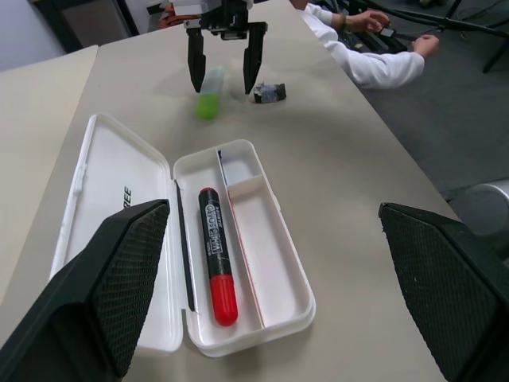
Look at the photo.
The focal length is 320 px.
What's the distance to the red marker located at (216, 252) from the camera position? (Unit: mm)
232mm
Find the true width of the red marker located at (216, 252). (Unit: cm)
1.6cm
